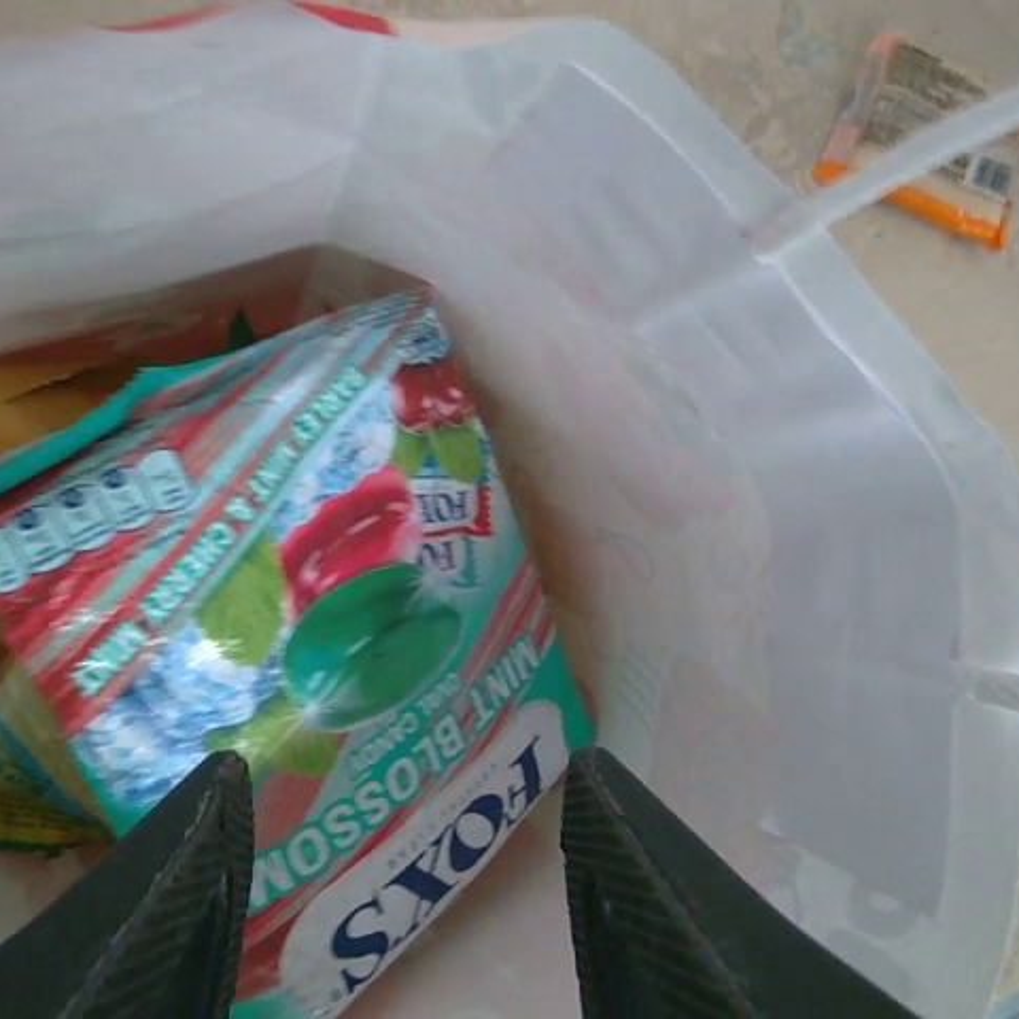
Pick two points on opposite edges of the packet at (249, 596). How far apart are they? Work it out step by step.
True size ≈ 14.2 cm
Opposite edges: (168, 369), (382, 967)
Size in the image = √((382 − 168)² + (967 − 369)²) = 635 px
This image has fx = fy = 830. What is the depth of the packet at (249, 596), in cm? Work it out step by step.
Distance = focal length × true size / size in the image = 830 × 14.2 / 635 = 18.6 cm
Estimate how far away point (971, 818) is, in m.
0.117
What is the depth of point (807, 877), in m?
0.141
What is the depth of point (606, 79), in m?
0.112
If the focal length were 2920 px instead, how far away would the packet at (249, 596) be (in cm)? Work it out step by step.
Distance = focal length × true size / size in the image = 2920 × 14.2 / 635 = 65.3 cm
